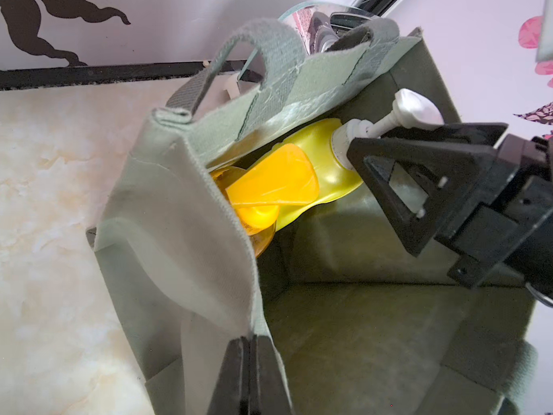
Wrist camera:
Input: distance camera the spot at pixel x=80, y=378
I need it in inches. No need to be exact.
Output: Close to 10 in.
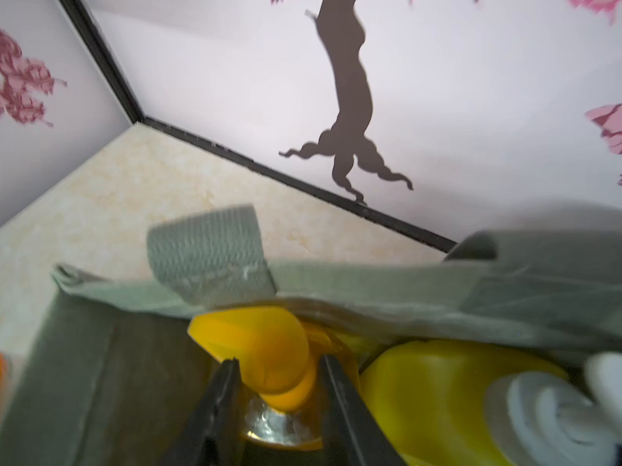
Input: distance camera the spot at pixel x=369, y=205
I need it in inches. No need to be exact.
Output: Close to 20 in.
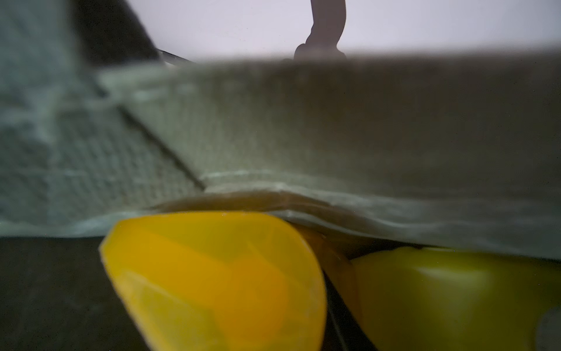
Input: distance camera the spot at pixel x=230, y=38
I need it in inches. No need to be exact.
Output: Close to 17 in.
